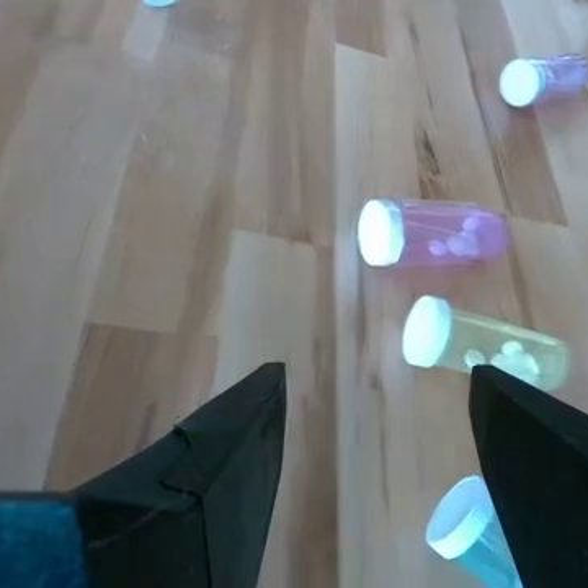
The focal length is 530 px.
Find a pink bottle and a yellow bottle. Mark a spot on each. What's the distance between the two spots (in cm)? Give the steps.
Pink bottle: pixel (432, 232), depth ≈ 21.6 cm
Yellow bottle: pixel (484, 342), depth ≈ 20.1 cm
Gap in the image plane ≈ 4.7 cm
Depth gap = 21.6 - 20.1 = 1.5 cm
Distance = sqrt(gap in the image plane^2 + depth gap^2) = sqrt(4.7^2 + 1.5^2) = 4.9 cm
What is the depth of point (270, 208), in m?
0.22
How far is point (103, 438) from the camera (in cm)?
15.6
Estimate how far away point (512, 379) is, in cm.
9.8
